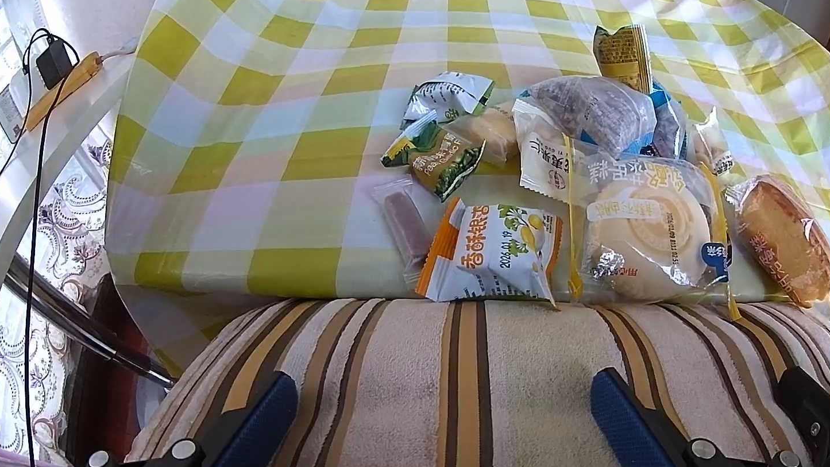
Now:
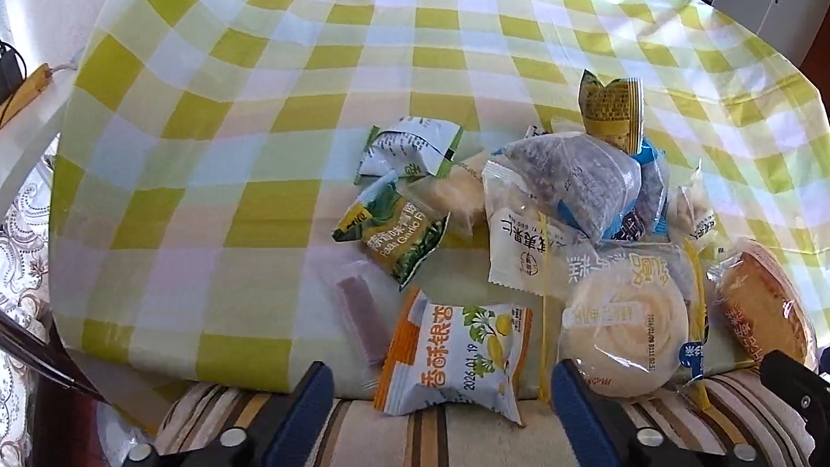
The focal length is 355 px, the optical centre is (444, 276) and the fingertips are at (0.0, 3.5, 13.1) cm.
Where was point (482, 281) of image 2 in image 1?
[515, 193]
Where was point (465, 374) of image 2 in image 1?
[501, 254]
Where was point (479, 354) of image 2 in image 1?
[514, 239]
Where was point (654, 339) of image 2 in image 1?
[675, 236]
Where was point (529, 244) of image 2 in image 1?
[556, 165]
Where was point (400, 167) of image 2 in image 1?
[440, 111]
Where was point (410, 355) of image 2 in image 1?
[450, 251]
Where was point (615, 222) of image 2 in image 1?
[632, 145]
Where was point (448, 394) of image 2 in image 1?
[486, 282]
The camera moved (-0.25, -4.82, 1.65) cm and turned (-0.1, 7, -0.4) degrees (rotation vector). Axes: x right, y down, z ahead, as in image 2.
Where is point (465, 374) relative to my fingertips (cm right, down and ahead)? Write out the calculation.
Match in image 1: (501, 254)
Lens distortion: small
Without the rotation = (501, 254) rotated by (0.1, -7, 0.4) degrees = (457, 254)
Parallax in y = 254 - 374 = -120 px
Pixels from centre = 254 - 276 = -22 px
Depth = (focal length * move down - pixels from centre * move ahead) / parallax = (355 * (-4.82) - (-22) * 1.65) / (-120) = (-1711.1 - (-36.3)) / (-120) = -1674.8 / (-120) = 14.0 cm
Right of the camera ~ 0.8 cm
Down from the camera ~ 4.0 cm
Offset = (right, down, depth) - fingertips = (0.8, 4.0, 14.0) - (0.0, 3.5, 13.1) = (0.8, 0.5, 0.9) cm
Between the fingers? maybe
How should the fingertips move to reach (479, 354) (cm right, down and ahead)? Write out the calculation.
Match in image 1: (514, 239)
Lens distortion: small
Without the rotation = (514, 239) rotated by (0.1, -7, 0.4) degrees = (470, 239)
Parallax in y = 239 - 354 = -115 px
Pixels from centre = 239 - 276 = -37 px
Depth = (focal length * move down - pixels from centre * move ahead) / parallax = (355 * (-4.82) - (-37) * 1.65) / (-115) = (-1711.1 - (-61.05)) / (-115) = -1650.05 / (-115) = 14.3 cm
Right of the camera = (x - centre x) * depth / focal length = (479 - 444) * 14.3 / 355 = 1.4 cm
Down from the camera = (y - centre y) * depth / focal length = (354 - 276) * 14.3 / 355 = 3.1 cm
Offset = (right, down, depth) - fingertips = (1.4, 3.1, 14.3) - (0.0, 3.5, 13.1) = (1.4, -0.4, 1.2) cm
Between the fingers? maybe
